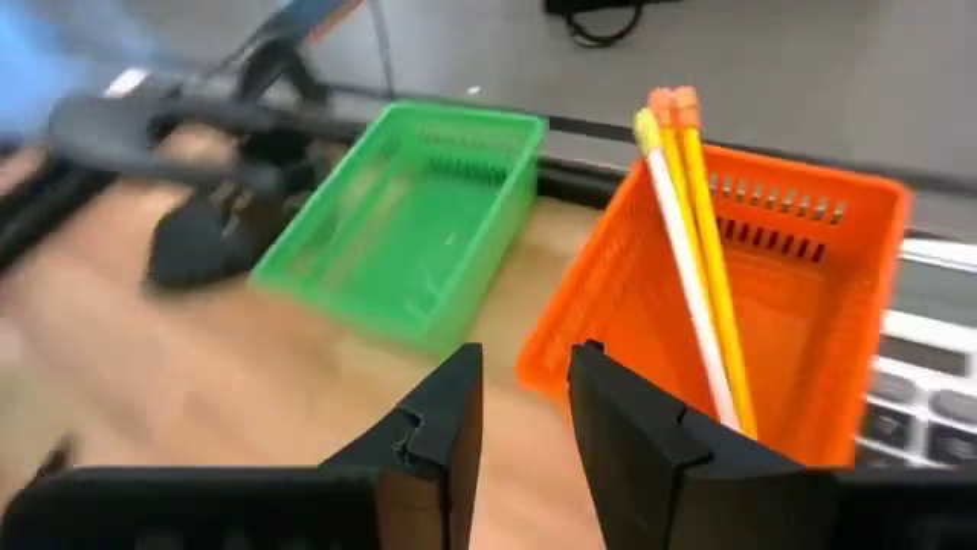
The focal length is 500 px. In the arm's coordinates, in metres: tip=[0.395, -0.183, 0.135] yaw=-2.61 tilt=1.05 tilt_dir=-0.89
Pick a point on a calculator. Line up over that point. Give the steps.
Calculator: at (918, 434)
Spot straight below the gripper: (587, 513)
Error right in the image ≈ 0.127 m
Error up in the image ≈ 0.016 m
Image right, in the arm's axes = (cos(yaw), sin(yaw)) = (cos(-2.61), sin(-2.61)) = (-0.862, -0.507)
Image up, in the arm's axes = (-sin(yaw), cos(yaw)) = (0.507, -0.862)
Move = error right * image right + error up * image up = 0.127 * (-0.862, -0.507) + 0.016 * (0.507, -0.862) = (-0.101, -0.078) m
Target = tip + move = (0.395, -0.183) + (-0.101, -0.078) = (0.294, -0.261) m
Length of the move = sqrt((-0.101)^2 + (-0.078)^2) = 0.128 m
Lined up already (within 0.02 m)? 0.128 >= 0.02, so no
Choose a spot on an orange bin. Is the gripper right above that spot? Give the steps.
Orange bin: at (809, 219)
Spot straight below the gripper: (587, 513)
Error right in the image ≈ 0.125 m
Error up in the image ≈ 0.117 m
Image right, in the arm's axes = (cos(yaw), sin(yaw)) = (cos(-2.61), sin(-2.61)) = (-0.862, -0.507)
Image up, in the arm's axes = (-sin(yaw), cos(yaw)) = (0.507, -0.862)
Move = error right * image right + error up * image up = 0.125 * (-0.862, -0.507) + 0.117 * (0.507, -0.862) = (-0.048, -0.164) m
Target = tip + move = (0.395, -0.183) + (-0.048, -0.164) = (0.347, -0.347) m
Length of the move = sqrt((-0.048)^2 + (-0.164)^2) = 0.171 m
Lined up (within 0.02 m)? 0.171 >= 0.02, so no
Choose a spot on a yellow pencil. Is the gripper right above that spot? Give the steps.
Yellow pencil: at (687, 101)
Spot straight below the gripper: (587, 513)
Error right in the image ≈ 0.078 m
Error up in the image ≈ 0.171 m
Image right, in the arm's axes = (cos(yaw), sin(yaw)) = (cos(-2.61), sin(-2.61)) = (-0.862, -0.507)
Image up, in the arm's axes = (-sin(yaw), cos(yaw)) = (0.507, -0.862)
Move = error right * image right + error up * image up = 0.078 * (-0.862, -0.507) + 0.171 * (0.507, -0.862) = (0.019, -0.187) m
Target = tip + move = (0.395, -0.183) + (0.019, -0.187) = (0.414, -0.370) m
Length of the move = sqrt(0.019^2 + (-0.187)^2) = 0.188 m
Lined up (within 0.02 m)? 0.188 >= 0.02, so no
